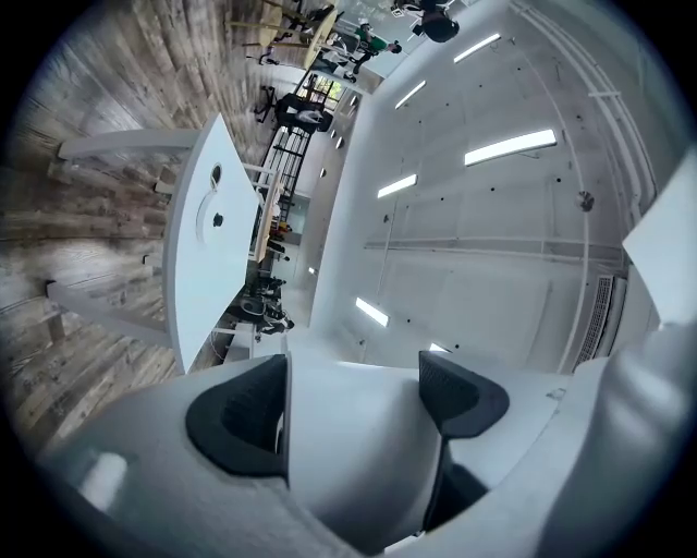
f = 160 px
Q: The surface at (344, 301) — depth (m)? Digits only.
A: 4.701
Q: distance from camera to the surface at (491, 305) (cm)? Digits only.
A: 168.1
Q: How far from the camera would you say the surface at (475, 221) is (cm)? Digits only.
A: 210.1
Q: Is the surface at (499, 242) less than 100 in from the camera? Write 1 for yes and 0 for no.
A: 1
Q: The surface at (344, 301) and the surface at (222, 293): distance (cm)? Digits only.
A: 423.3
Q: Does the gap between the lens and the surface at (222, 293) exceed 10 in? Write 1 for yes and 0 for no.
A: 1
